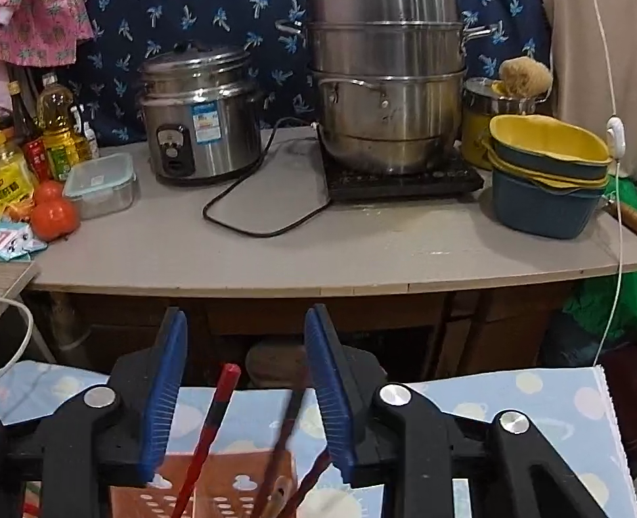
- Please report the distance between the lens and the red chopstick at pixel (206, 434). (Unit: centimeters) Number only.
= 20.1
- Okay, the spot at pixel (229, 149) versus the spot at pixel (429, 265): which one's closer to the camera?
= spot at pixel (429, 265)
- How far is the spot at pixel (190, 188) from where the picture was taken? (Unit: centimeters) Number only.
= 78.5
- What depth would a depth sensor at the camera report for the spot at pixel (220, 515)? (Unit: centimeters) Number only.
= 26.4
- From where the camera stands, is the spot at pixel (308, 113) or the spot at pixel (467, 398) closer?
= spot at pixel (467, 398)
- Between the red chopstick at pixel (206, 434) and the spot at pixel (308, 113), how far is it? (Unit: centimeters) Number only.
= 95.6
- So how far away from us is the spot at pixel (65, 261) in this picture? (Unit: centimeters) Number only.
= 58.2
